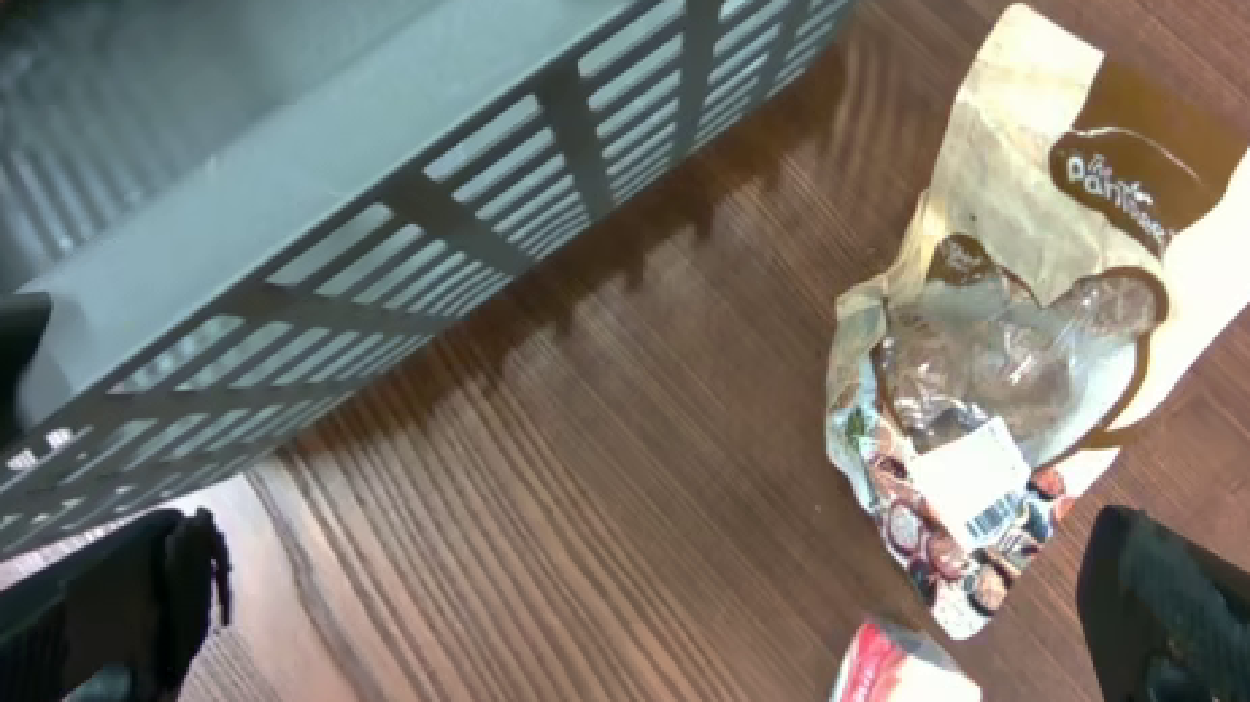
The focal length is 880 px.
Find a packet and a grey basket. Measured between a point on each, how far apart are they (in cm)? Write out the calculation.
Packet: pixel (1108, 228), depth ≈ 33.4 cm
Grey basket: pixel (363, 12), depth ≈ 37.9 cm
Offset across the image ≈ 31.4 cm
Depth offset = 37.9 - 33.4 = 4.5 cm
Distance = sqrt(offset across the image^2 + depth offset^2) = sqrt(31.4^2 + 4.5^2) = 31.7 cm
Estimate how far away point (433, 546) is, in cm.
36.1
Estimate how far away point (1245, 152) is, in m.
0.344
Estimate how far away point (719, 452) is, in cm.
36.2
